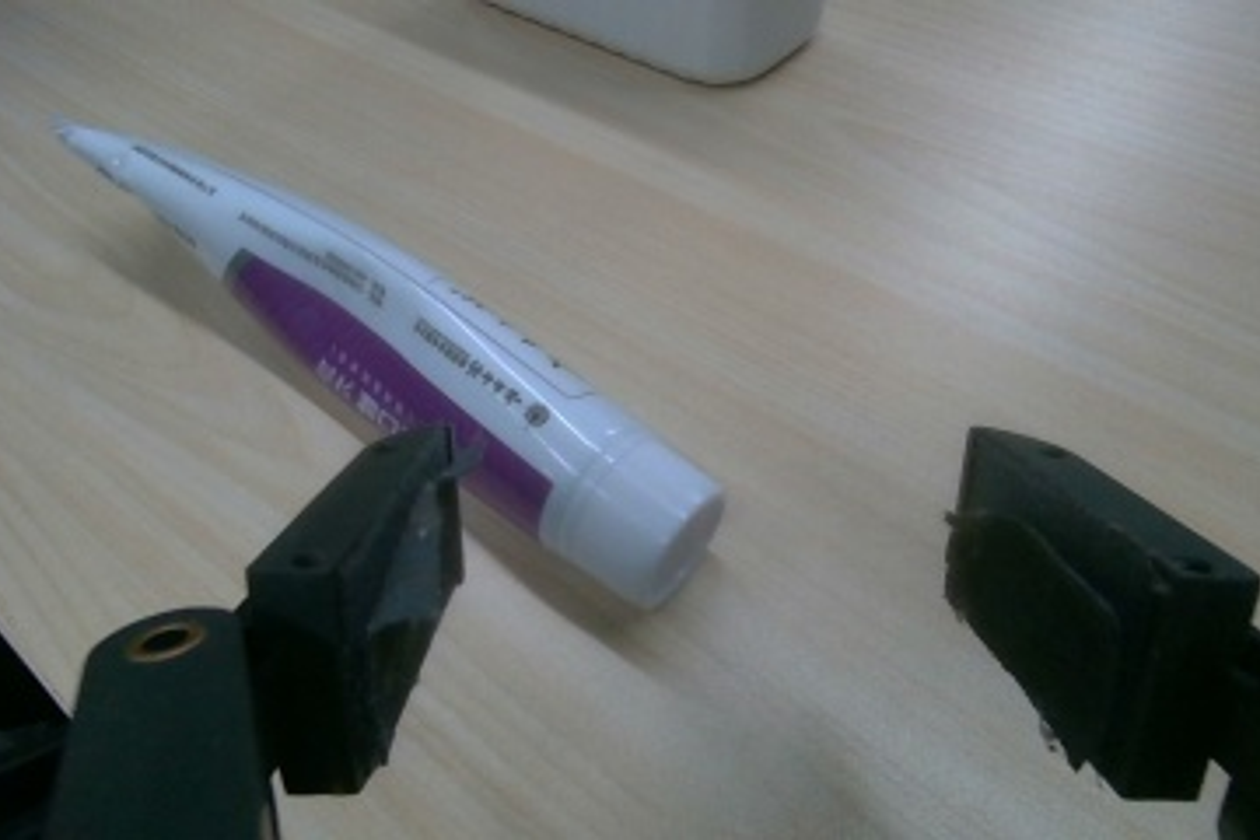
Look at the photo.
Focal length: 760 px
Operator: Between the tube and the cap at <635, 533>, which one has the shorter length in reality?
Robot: the cap
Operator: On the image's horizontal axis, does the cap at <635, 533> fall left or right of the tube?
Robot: right
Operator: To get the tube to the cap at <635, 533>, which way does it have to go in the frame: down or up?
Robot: down
